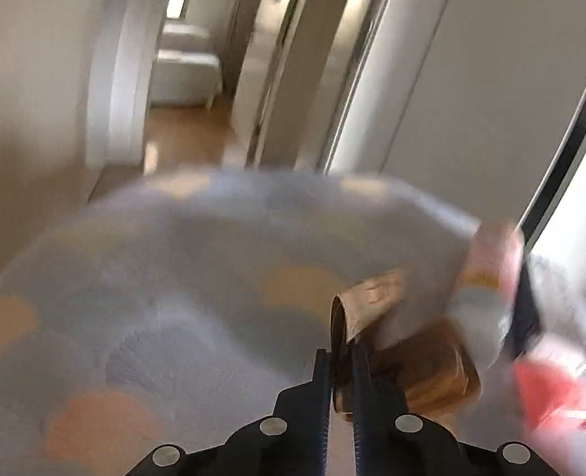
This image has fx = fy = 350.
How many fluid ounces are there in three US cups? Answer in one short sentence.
Three US cups hold 24 US fluid ounces.
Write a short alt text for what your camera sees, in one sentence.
A robot gripper reaches towards a brown curled item on a grey patterned tabletop, with an open doorway behind.
What's the spatial distance between the pink bottle at 487,265 and the spot at 432,373?
My estimate is 13.7 cm.
what depth is the point at 282,456 at
That's 6.7 cm.
Between the pink bottle at 487,265 and the spot at 432,373, which is further from where the shot was taken?
It's the pink bottle.
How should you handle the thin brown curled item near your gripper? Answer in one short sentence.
Grip it gently, since squeezing hard could crush or bend it.
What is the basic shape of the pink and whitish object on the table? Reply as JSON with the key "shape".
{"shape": "cylinder"}
